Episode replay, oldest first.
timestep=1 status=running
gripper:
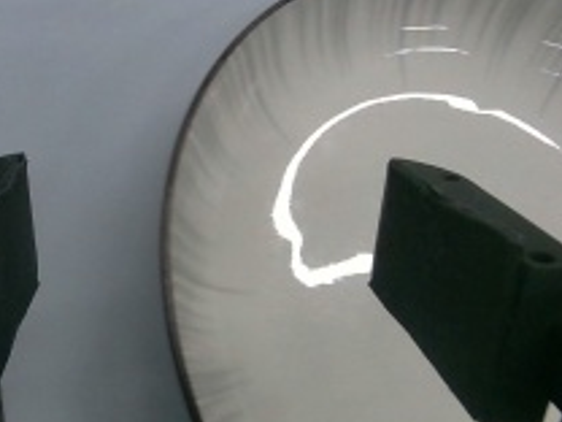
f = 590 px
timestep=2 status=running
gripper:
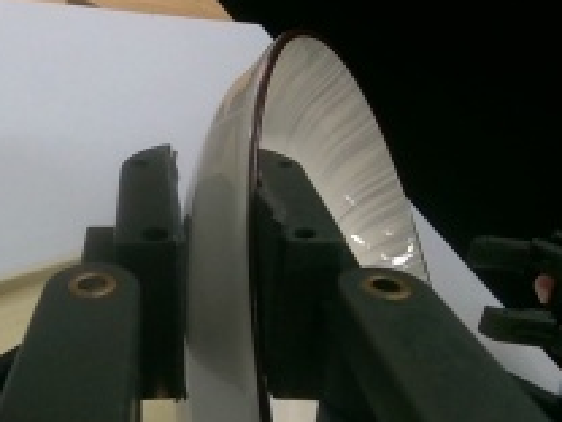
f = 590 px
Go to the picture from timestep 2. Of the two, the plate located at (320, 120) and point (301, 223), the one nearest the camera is point (301, 223).
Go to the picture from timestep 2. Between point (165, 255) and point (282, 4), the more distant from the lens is point (282, 4).
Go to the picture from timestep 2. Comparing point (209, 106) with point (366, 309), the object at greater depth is point (209, 106).
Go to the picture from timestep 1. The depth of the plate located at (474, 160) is 180 millimetres.
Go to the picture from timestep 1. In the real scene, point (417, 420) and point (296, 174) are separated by 66 millimetres, point to point.
